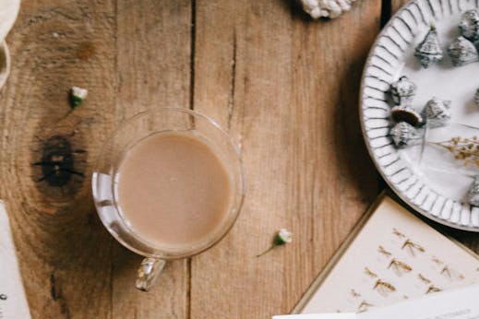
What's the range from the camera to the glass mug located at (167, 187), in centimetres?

67.2 cm.

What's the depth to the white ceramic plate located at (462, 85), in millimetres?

696 mm.

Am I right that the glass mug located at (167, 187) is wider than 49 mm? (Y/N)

Y.

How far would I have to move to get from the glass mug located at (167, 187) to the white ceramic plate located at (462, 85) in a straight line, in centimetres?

19.4 cm.

